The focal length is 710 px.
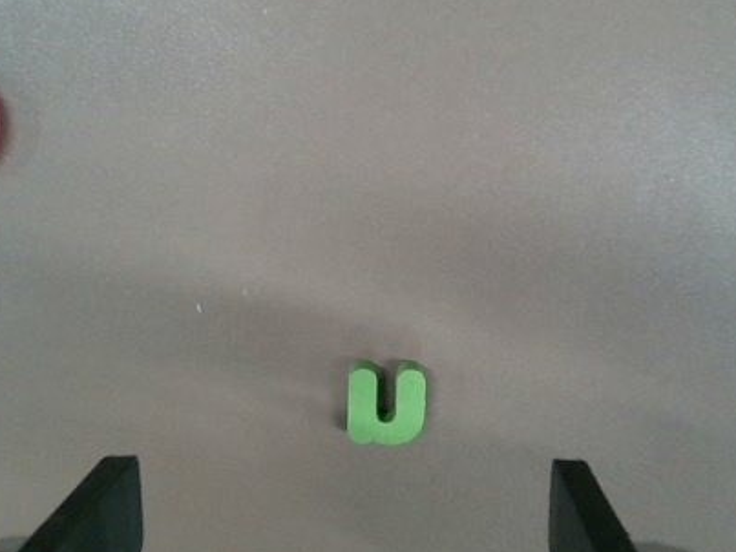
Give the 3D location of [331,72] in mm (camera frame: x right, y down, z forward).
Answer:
(-11, -59, 203)

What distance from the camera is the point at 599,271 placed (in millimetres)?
216

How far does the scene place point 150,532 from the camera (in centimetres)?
23.7

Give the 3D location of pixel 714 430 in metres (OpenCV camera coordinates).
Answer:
(0.112, 0.050, 0.227)

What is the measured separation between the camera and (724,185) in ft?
0.686

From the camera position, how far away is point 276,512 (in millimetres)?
235

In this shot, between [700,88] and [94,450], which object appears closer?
[700,88]

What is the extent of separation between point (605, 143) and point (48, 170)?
0.543 ft

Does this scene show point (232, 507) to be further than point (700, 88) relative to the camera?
Yes

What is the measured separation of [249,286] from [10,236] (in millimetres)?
73

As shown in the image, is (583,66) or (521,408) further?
(521,408)

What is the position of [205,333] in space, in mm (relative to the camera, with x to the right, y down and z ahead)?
(-50, 17, 221)

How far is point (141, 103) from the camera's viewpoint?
0.673ft

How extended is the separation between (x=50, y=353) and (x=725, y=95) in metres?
0.219

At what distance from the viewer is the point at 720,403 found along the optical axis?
0.738ft

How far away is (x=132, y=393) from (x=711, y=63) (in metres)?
0.202

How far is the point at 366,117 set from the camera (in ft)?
0.675

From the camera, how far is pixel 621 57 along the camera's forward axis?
0.201m

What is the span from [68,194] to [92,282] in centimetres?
2.7

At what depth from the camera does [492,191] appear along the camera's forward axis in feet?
0.690

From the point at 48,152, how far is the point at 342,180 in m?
0.087
